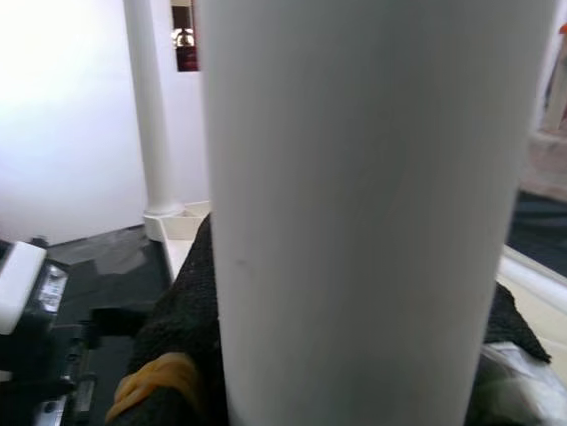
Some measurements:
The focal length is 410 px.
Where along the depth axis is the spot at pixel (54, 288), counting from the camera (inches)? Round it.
approximately 6 in
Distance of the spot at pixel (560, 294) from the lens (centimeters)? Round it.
approximately 38 cm
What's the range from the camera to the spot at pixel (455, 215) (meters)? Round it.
approximately 0.05 m
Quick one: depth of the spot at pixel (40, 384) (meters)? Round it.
approximately 0.16 m
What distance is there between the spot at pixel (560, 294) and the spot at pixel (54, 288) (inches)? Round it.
approximately 16 in
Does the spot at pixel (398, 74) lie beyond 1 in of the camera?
yes
